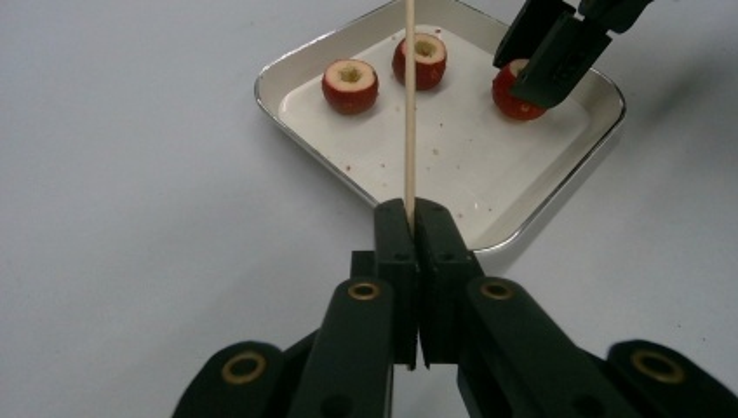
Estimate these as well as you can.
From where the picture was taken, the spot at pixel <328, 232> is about 16.5 cm away.
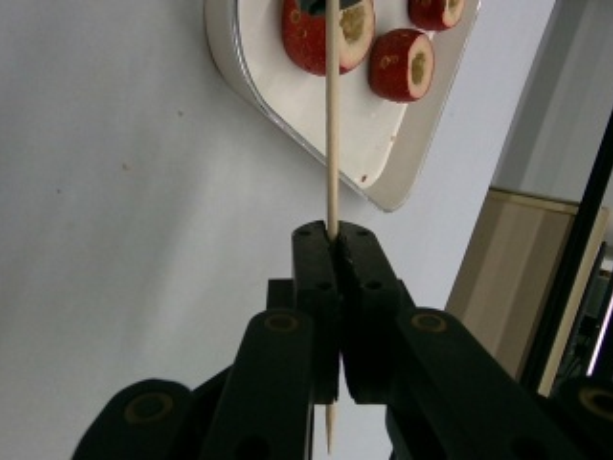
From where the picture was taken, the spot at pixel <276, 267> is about 17.2 cm away.
